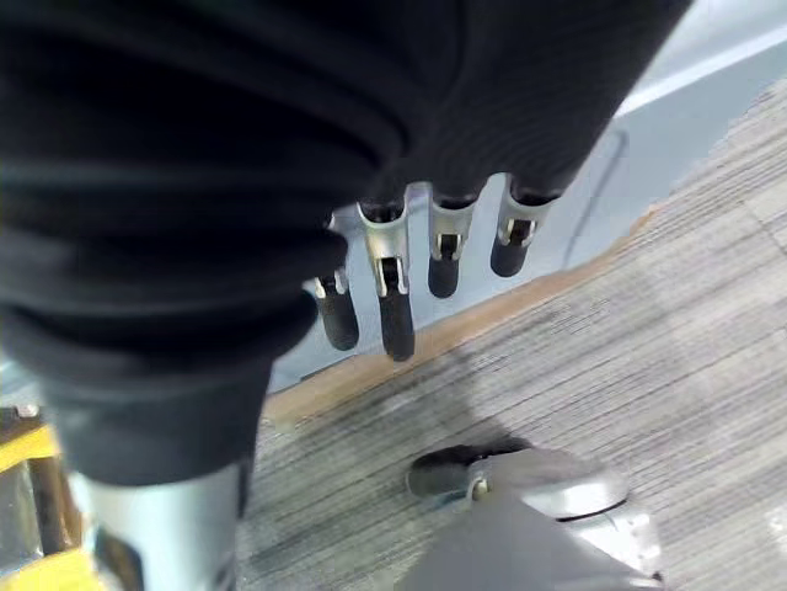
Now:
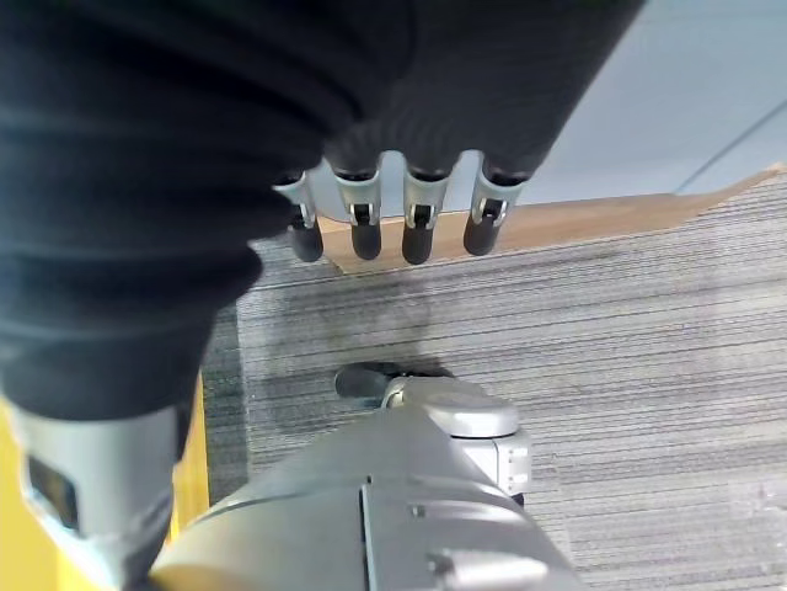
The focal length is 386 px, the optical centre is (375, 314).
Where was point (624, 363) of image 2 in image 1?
[606, 420]
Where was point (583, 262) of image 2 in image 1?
[526, 330]
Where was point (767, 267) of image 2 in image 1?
[706, 279]
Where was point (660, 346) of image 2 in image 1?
[635, 391]
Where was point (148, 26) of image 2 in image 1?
on the gripper
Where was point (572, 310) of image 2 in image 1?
[533, 381]
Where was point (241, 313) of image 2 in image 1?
hidden
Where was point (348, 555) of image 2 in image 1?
out of view
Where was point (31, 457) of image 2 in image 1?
on the gripper
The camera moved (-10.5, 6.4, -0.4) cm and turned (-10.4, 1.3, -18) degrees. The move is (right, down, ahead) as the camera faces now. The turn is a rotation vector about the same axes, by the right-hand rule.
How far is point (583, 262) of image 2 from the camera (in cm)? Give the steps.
In image 1: (526, 330)
Lens distortion: small
Corrected for the turn = (526, 330) rotated by (10.4, -1.3, 18) degrees = (515, 305)
Shift in x = 515 − 583 = -68 px
Pixels from centre = 515 − 375 = 140 px
Depth = (focal length × move right − pixels from centre × move ahead) ÷ shift = (386 × (-10.5) − 140 × (-0.4)) ÷ (-68) = (-4053 − (-56)) ÷ (-68) = -3997 ÷ (-68) = 58.8 cm
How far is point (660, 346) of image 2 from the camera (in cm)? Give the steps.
In image 1: (635, 391)
Lens distortion: small
Corrected for the turn = (635, 391) rotated by (10.4, -1.3, 18) degrees = (590, 391)
Shift in x = 590 − 660 = -70 px
Pixels from centre = 590 − 375 = 215 px
Depth = (focal length × move right − pixels from centre × move ahead) ÷ shift = (386 × (-10.5) − 215 × (-0.4)) ÷ (-70) = (-4053 − (-86)) ÷ (-70) = -3967 ÷ (-70) = 56.7 cm
